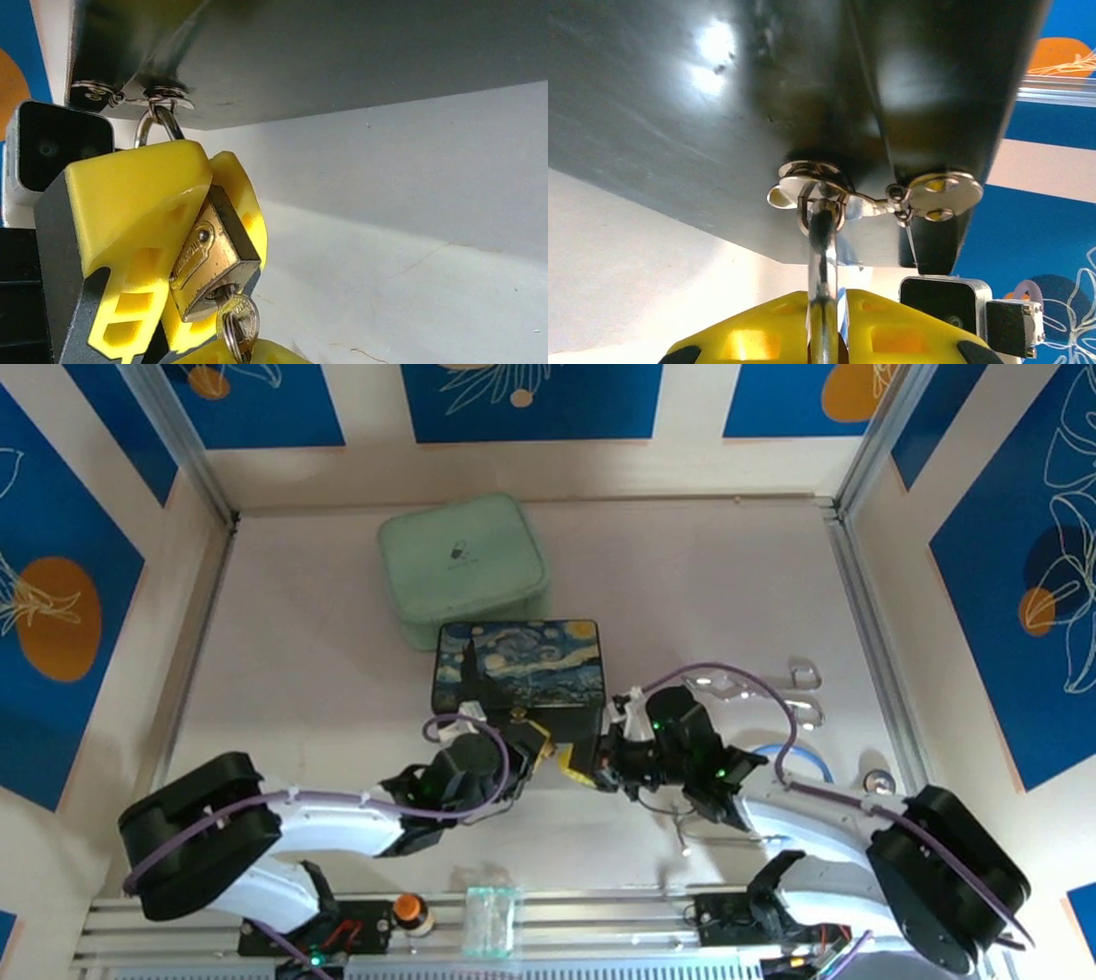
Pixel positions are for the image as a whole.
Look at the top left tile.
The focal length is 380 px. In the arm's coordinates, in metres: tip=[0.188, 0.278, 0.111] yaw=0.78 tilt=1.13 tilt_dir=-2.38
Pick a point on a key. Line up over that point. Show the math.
Key: at (239, 327)
Where the gripper would land: (500, 268)
Gap right in the picture ≈ 0.001 m
Gap up in the picture ≈ 0.012 m (measured parallel to the ground, though from here the point appears below the landing spot)
Picture right, in the arm's axes = (cos(yaw), sin(yaw)) = (cos(0.78), sin(0.78)) = (0.711, 0.703)
Picture up, in the arm's axes = (-sin(yaw), cos(yaw)) = (-0.703, 0.711)
Move = gap right × picture right + gap up × picture up = 0.001 × (0.711, 0.703) + 0.012 × (-0.703, 0.711) = (-0.008, 0.009) m
New position = tip + move = (0.188, 0.278) + (-0.008, 0.009) = (0.180, 0.287) m
Distance to move = √((-0.008)² + 0.009²) = 0.012 m
Lined up to begin with (within 0.02 m)? 0.012 < 0.02, so yes
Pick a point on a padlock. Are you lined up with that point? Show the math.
Padlock: at (209, 262)
Where the gripper would land: (500, 268)
Gap right in the picture ≈ -0.012 m
Gap up in the picture ≈ 0.023 m
Picture right, in the arm's axes = (cos(yaw), sin(yaw)) = (cos(0.78), sin(0.78)) = (0.711, 0.703)
Picture up, in the arm's axes = (-sin(yaw), cos(yaw)) = (-0.703, 0.711)
Move = gap right × picture right + gap up × picture up = -0.012 × (0.711, 0.703) + 0.023 × (-0.703, 0.711) = (-0.025, 0.008) m
New position = tip + move = (0.188, 0.278) + (-0.025, 0.008) = (0.163, 0.286) m
Distance to move = √((-0.025)² + 0.008²) = 0.026 m
Lined up (within 0.02 m)? 0.026 ≥ 0.02, so no
